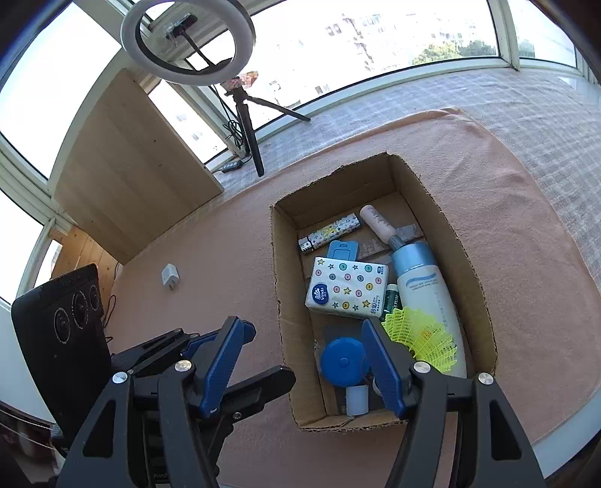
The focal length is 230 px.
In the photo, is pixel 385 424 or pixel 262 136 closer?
pixel 385 424

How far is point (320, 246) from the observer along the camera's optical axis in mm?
291

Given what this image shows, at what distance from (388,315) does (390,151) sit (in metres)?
0.270

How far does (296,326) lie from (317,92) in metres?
0.553

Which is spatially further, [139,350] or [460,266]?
[460,266]

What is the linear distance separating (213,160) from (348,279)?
1.878 feet

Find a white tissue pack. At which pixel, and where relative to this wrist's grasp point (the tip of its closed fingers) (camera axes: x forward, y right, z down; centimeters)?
(348, 287), offset (8.8, 4.3, -1.0)

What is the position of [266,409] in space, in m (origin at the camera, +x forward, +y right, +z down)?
(0.234, -0.043, 0.179)

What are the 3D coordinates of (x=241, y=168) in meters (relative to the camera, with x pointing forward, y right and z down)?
(0.524, -0.148, -0.225)

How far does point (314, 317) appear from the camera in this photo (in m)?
0.257

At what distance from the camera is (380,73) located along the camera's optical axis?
16.62 inches

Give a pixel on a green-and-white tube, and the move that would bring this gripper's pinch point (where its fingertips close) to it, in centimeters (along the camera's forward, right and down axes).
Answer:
(391, 300), offset (8.0, 8.5, 0.2)

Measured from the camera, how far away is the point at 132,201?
0.498 m

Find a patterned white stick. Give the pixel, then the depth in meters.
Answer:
[331,235], 0.282 meters

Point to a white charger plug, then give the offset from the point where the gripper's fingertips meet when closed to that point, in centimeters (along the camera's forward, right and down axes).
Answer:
(170, 277), offset (29.0, -27.0, -0.2)

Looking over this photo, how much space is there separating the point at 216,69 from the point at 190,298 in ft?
1.412

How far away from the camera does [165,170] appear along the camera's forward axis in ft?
1.474

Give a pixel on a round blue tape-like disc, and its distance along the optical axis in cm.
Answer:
(344, 360), 20.3 cm

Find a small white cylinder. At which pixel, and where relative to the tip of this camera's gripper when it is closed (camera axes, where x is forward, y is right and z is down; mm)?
[357, 400], offset (52, 50, 93)

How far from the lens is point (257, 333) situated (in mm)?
290

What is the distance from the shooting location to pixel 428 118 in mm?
316

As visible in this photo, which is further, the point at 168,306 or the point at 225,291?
the point at 168,306

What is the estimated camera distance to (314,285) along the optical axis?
226 millimetres
